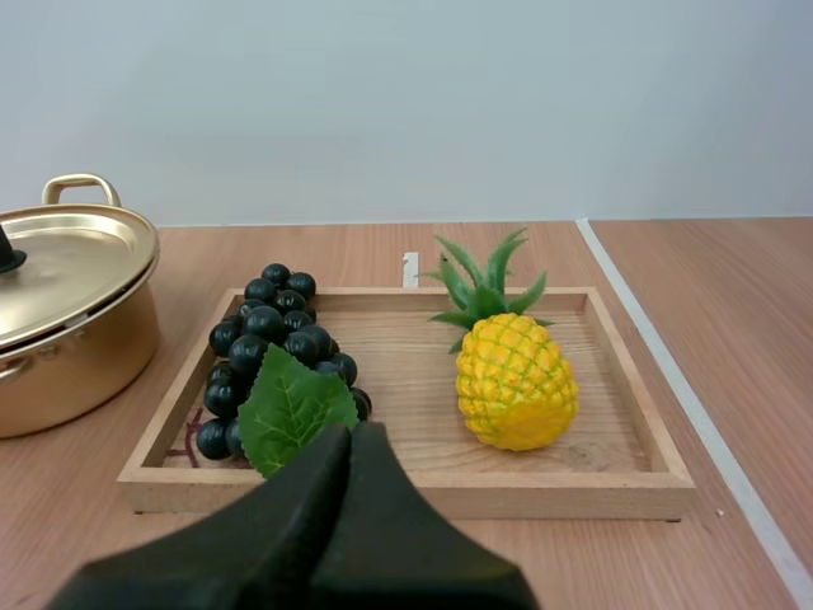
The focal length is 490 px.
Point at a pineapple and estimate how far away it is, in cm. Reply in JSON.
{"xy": [517, 390], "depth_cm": 21.8}
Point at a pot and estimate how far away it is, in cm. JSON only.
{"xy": [78, 263], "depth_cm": 28.9}
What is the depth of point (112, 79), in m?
0.41
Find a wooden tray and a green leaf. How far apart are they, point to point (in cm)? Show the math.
Wooden tray: at (616, 467), depth ~ 24.1 cm
Green leaf: at (295, 400), depth ~ 22.3 cm
Difference across the image ~ 15.8 cm
Depth difference = 24.1 - 22.3 = 1.8 cm
Straight-line distance = sqrt(difference across the image**2 + depth difference**2) = sqrt(15.8**2 + 1.8**2) = 15.9 cm
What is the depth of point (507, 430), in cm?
22.5
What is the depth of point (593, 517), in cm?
22.7
